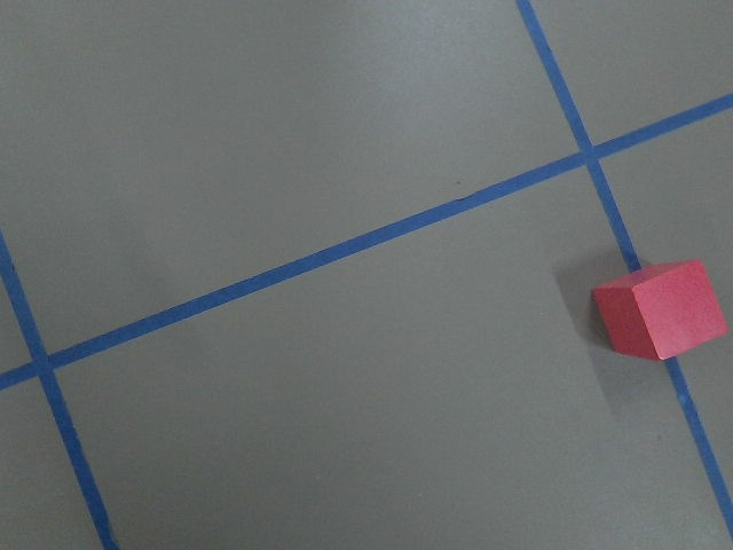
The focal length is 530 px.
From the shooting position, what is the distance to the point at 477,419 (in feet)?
1.206

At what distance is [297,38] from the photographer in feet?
1.217

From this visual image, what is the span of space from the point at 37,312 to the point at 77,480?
0.114 metres

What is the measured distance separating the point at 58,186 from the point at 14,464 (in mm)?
185

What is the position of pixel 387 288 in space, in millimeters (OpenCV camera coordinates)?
(15, 8, 368)

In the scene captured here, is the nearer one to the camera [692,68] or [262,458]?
[262,458]

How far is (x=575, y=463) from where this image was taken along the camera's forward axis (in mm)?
371

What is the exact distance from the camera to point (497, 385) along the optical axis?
1.213 ft

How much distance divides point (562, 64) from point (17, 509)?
48.0 centimetres

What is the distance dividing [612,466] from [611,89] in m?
0.269

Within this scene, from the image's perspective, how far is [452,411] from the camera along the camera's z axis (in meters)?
0.367

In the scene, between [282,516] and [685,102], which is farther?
[685,102]

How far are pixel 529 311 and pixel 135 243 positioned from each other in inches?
10.79

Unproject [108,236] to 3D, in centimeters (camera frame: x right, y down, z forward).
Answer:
(-17.3, -2.7, 35.7)

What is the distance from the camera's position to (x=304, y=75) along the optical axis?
370 mm

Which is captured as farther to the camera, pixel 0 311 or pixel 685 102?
pixel 685 102

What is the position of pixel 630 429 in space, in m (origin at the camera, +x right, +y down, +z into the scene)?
(0.186, 0.107, 0.374)

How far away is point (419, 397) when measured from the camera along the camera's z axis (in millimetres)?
366

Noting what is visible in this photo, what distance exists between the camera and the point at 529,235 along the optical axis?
0.376 m

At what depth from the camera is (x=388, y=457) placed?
36.2cm
